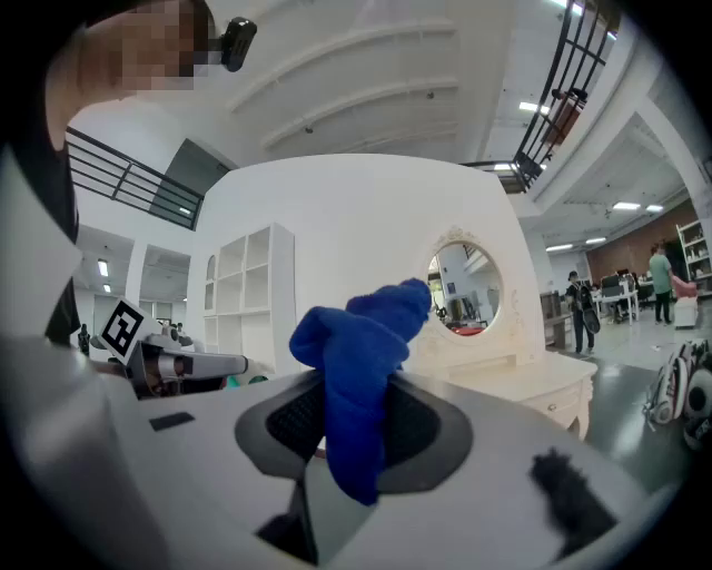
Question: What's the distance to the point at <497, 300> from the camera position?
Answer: about 33.5 inches

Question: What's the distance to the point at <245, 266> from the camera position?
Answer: about 45.6 inches

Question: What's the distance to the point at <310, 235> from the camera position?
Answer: about 51.9 inches

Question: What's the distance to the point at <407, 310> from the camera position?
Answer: about 3.9 inches

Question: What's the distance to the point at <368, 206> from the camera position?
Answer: about 47.0 inches

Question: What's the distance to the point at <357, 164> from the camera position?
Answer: about 51.2 inches

